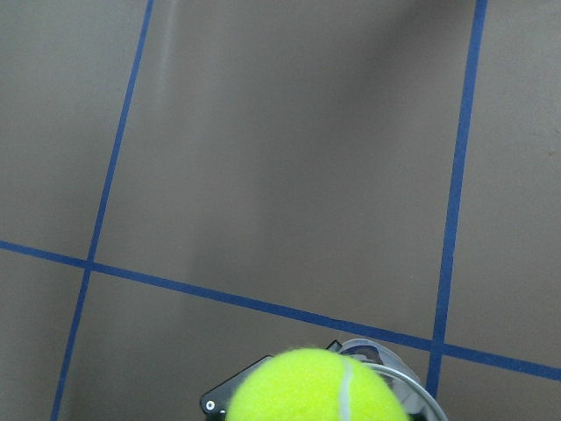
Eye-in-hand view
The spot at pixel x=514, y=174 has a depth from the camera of 37cm.
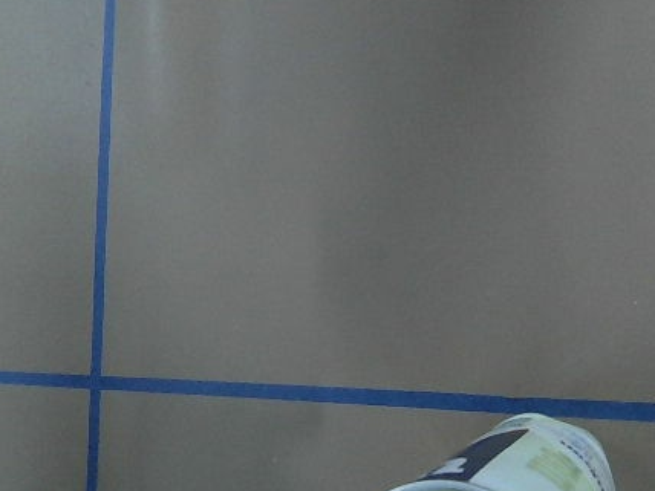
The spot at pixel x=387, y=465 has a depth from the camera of 42cm.
